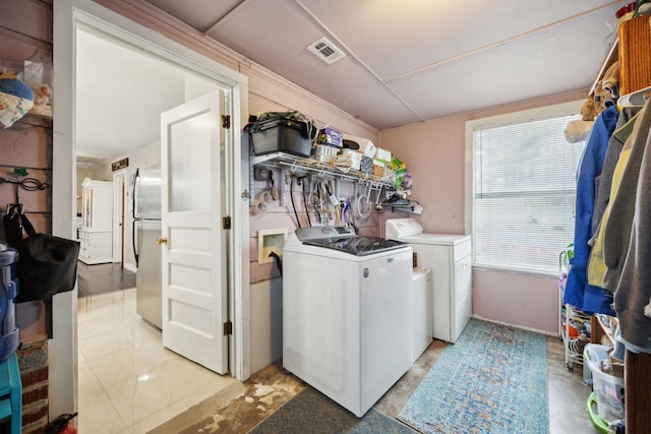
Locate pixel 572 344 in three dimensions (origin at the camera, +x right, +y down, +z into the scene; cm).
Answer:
(183, 94, 197)

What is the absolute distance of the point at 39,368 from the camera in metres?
1.09

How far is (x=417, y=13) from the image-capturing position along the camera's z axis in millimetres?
1433

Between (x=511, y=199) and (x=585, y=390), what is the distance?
164 centimetres

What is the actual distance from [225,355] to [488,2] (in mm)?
2657

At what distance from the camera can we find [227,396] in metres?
1.71

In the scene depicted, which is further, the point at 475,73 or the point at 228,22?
the point at 475,73

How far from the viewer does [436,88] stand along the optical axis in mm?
2316

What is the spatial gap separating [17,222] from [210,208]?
981 millimetres

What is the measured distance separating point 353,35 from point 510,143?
2069 millimetres

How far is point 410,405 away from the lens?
1651 mm

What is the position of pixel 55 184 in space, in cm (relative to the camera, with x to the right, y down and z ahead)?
(-114, -14, 112)

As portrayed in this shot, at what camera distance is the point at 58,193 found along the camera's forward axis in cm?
113

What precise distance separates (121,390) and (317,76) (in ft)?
8.67

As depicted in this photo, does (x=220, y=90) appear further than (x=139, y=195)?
No

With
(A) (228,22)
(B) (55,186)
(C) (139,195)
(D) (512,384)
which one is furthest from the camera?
(C) (139,195)

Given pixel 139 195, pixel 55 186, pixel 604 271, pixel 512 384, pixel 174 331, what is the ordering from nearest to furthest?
pixel 604 271 → pixel 55 186 → pixel 512 384 → pixel 174 331 → pixel 139 195

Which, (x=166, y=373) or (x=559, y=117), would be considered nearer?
(x=166, y=373)

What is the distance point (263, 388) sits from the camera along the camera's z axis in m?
1.79

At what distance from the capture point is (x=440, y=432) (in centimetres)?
144

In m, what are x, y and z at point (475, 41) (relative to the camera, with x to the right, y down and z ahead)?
(0.94, -1.10, 1.66)

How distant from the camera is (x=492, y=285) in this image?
2.80 metres

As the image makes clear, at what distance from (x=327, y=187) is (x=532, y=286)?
223cm
